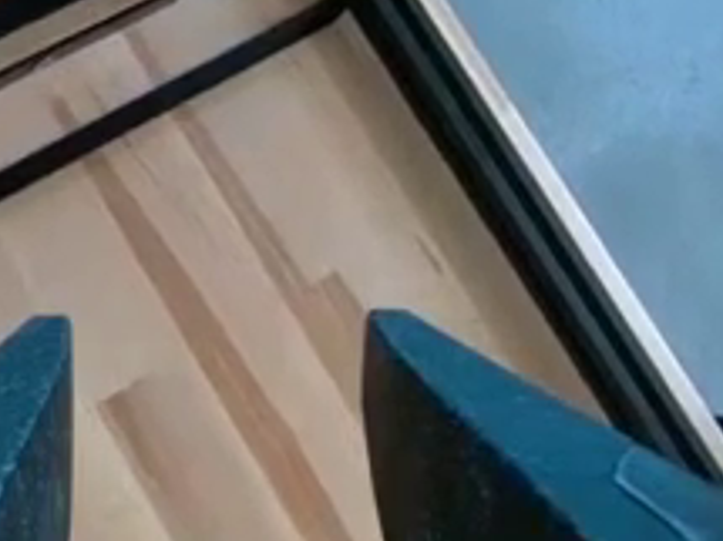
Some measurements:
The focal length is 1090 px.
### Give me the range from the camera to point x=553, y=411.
0.088 meters

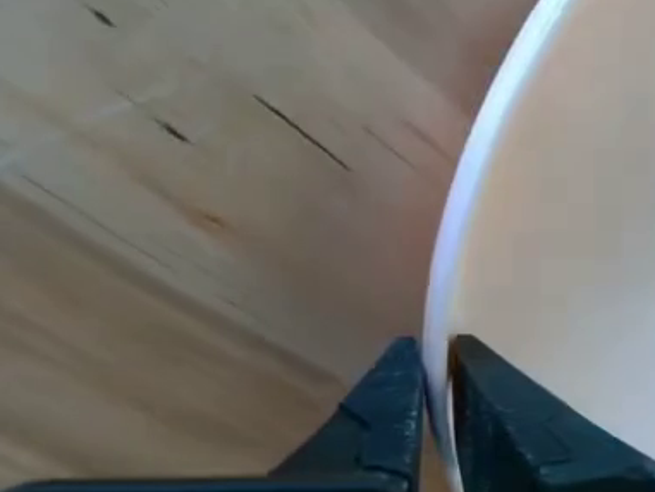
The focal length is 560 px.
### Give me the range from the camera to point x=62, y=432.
0.119 meters

